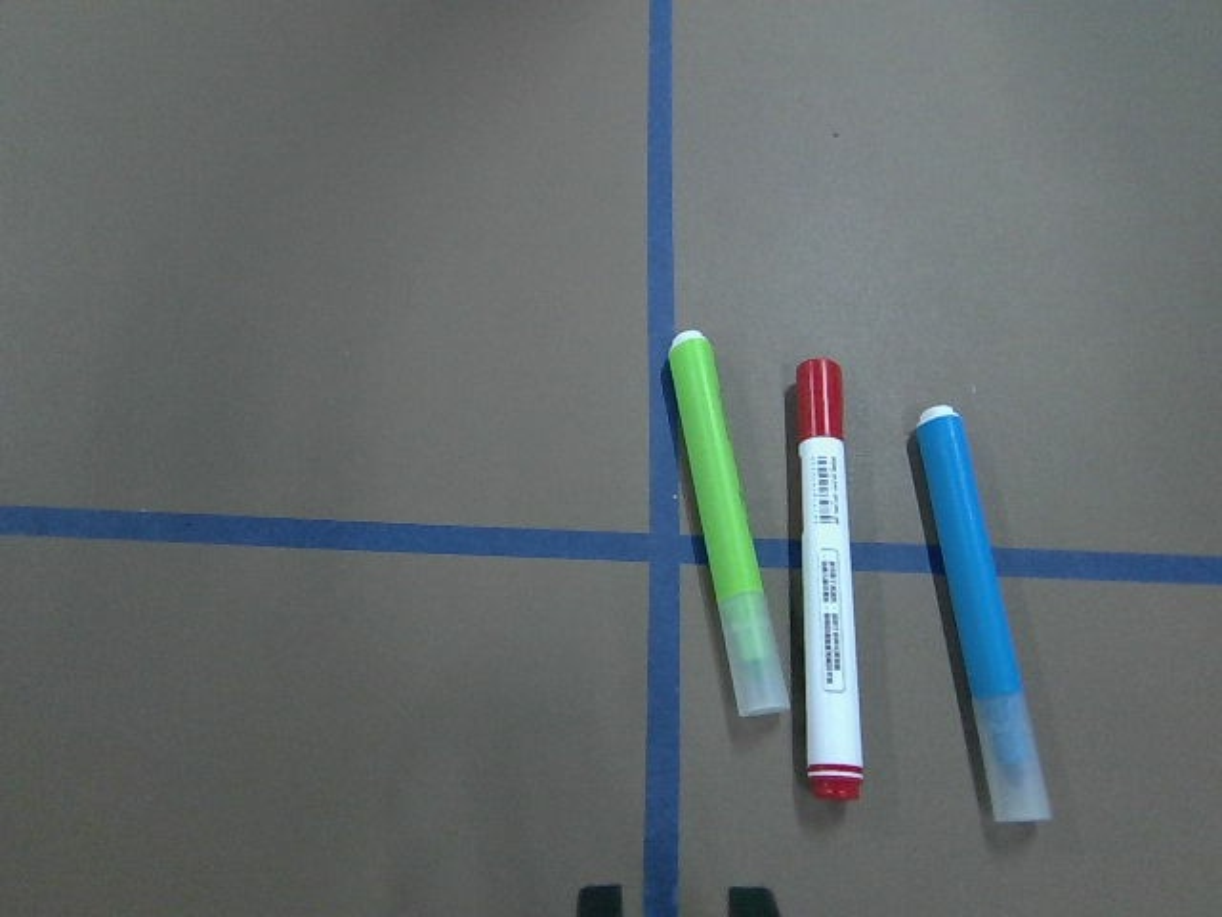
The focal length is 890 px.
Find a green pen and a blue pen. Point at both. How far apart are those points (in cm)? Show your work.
Green pen: at (753, 654), depth ≈ 26.7 cm
Blue pen: at (999, 702), depth ≈ 26.1 cm
Offset across the image ≈ 7.3 cm
Depth offset = 26.7 − 26.1 = 0.6 cm
Distance = √(offset across the image² + depth offset²) = √(7.3² + 0.6²) = 7.3 cm
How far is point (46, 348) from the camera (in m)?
0.315
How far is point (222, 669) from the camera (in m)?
0.269
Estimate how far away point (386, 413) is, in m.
0.308
